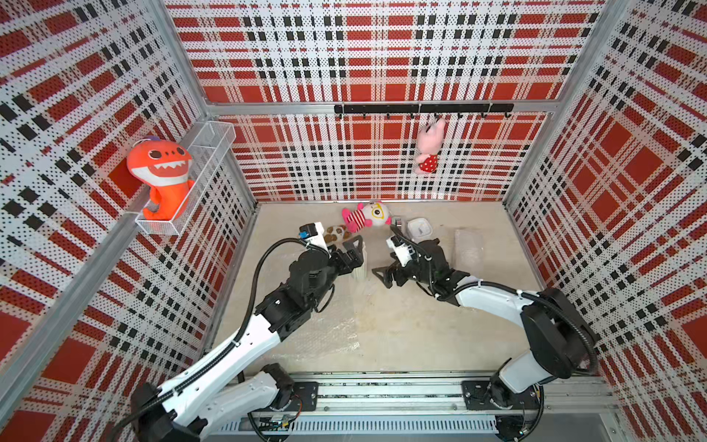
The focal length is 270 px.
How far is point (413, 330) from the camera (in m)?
0.867
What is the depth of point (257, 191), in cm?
123.9
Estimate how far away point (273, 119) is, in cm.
96.6
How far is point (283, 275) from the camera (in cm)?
51.7
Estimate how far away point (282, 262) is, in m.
1.030
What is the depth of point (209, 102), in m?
0.901
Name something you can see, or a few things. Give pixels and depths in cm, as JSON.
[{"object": "pink pig plush toy", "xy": [430, 138], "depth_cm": 92.6}]
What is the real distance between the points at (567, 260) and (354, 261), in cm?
75.8
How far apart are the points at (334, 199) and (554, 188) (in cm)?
89.2
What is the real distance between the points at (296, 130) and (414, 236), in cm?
60.4
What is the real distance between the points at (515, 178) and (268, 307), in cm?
111.4
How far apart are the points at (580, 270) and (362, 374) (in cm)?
75.7
